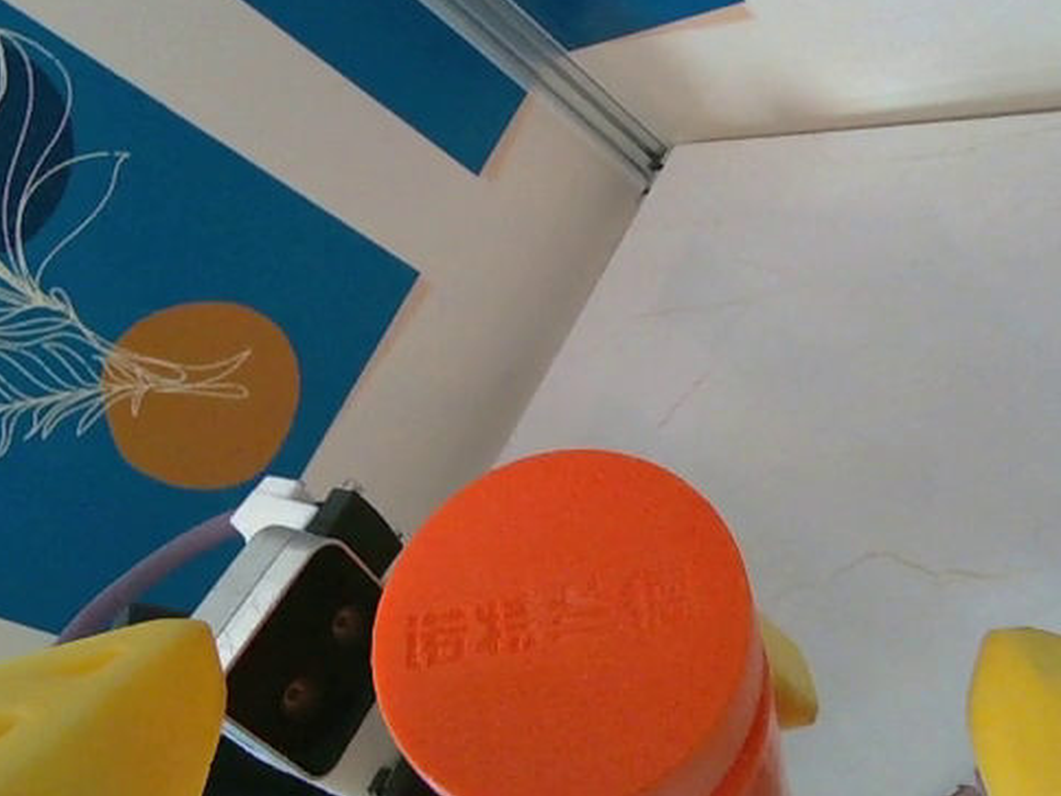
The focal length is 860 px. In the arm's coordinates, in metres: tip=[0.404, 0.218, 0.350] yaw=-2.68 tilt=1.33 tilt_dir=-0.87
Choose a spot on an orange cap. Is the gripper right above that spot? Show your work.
Orange cap: at (562, 641)
Going straight down, the gripper lands at: (629, 680)
Offset right in the picture ~ -0.007 m
Offset up in the picture ~ 0.006 m
Picture right, in the arm's axes = (cos(yaw), sin(yaw)) = (cos(-2.68), sin(-2.68)) = (-0.895, -0.445)
Picture up, in the arm's axes = (-sin(yaw), cos(yaw)) = (0.445, -0.895)
Move = offset right * picture right + offset up * picture up = -0.007 * (-0.895, -0.445) + 0.006 * (0.445, -0.895) = (0.009, -0.002) m
New position = tip + move = (0.404, 0.218) + (0.009, -0.002) = (0.413, 0.216) m
Length of the move = sqrt(0.009**2 + (-0.002)**2) = 0.009 m
Lined up (within 0.02 m)? 0.009 < 0.02, so yes
